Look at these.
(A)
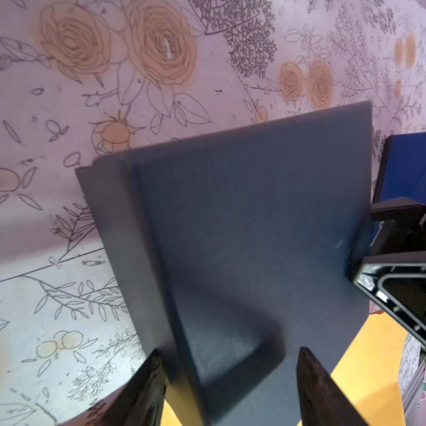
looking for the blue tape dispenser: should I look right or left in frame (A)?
right

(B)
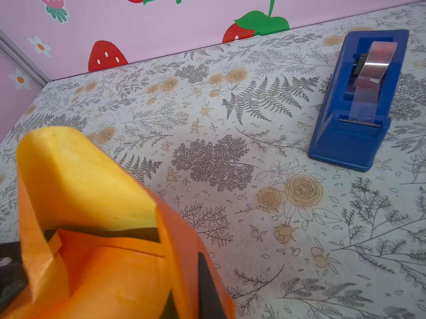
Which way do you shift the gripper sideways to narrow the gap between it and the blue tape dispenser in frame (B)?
right

